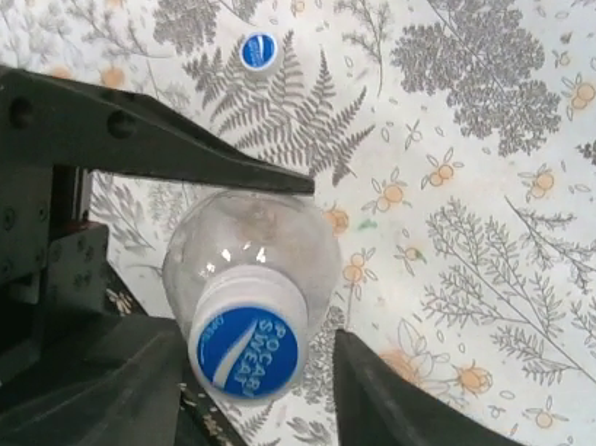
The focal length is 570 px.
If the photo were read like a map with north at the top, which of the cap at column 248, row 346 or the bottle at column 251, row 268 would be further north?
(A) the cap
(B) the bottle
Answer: (B)
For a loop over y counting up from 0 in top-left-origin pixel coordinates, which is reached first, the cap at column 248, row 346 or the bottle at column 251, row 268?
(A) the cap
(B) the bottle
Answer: (B)
